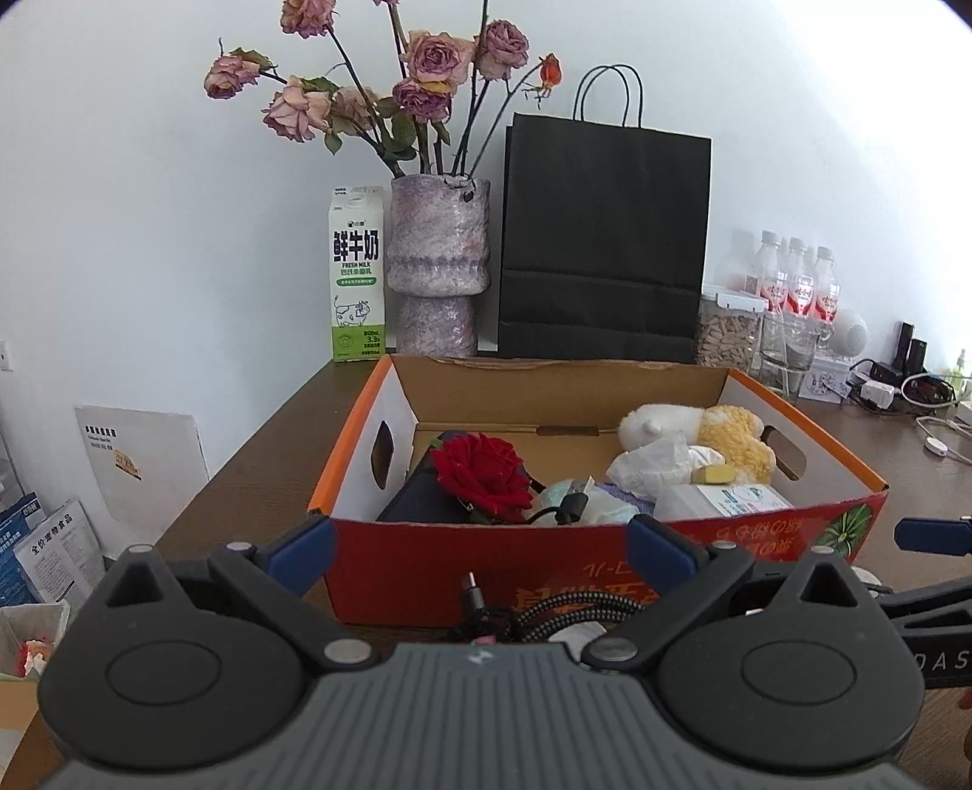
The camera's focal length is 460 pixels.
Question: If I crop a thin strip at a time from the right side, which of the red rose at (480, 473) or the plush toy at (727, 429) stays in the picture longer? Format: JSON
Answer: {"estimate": "the red rose"}

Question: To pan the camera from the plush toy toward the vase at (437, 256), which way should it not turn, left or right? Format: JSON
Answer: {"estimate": "right"}

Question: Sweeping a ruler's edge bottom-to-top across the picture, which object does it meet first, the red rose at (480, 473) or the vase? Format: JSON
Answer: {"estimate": "the red rose"}

